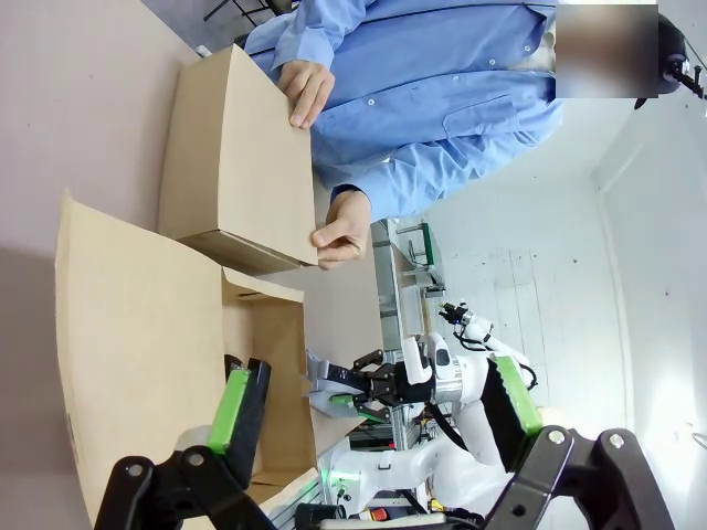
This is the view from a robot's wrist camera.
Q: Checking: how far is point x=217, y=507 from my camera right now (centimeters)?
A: 7.7 cm
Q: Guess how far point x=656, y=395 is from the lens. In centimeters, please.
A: 247.1 cm
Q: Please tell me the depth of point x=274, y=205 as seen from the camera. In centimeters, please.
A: 45.7 cm
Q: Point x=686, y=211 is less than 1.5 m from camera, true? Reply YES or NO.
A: NO
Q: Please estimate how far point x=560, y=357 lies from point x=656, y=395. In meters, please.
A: 0.953 m
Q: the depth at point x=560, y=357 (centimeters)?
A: 309.7 cm
